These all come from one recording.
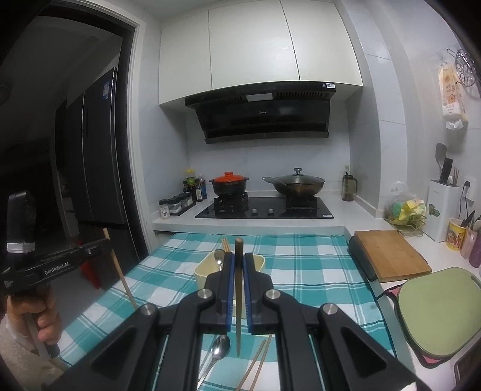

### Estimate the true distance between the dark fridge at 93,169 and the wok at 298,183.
1.328 m.

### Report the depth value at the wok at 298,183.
0.938 m.

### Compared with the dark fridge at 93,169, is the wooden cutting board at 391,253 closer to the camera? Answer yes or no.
Yes.

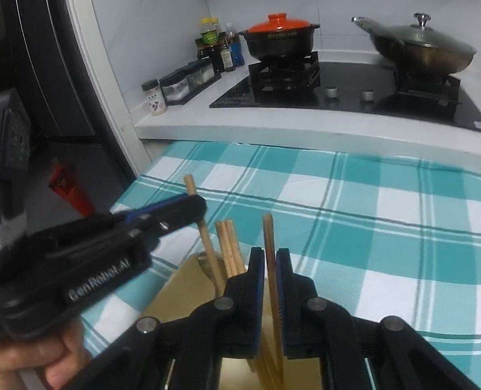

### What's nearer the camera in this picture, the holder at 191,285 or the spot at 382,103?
The holder at 191,285.

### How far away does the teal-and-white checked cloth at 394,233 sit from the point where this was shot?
0.322 m.

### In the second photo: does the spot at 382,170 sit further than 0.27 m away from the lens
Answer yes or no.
Yes.

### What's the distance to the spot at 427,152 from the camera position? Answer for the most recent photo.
0.374 m.

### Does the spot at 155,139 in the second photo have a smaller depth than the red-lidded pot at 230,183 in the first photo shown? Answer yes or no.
Yes.

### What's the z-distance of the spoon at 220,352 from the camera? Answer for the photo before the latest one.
0.305 m.

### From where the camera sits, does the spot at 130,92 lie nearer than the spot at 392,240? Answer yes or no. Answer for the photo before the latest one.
No.

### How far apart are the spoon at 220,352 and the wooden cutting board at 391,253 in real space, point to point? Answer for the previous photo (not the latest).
0.585 m.

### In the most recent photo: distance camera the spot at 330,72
0.702 m.

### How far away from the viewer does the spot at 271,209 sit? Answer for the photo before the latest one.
0.980 m.

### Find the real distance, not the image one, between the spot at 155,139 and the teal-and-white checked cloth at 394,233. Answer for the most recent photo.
0.708 m.

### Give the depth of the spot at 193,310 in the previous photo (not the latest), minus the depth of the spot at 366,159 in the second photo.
-0.378 m.

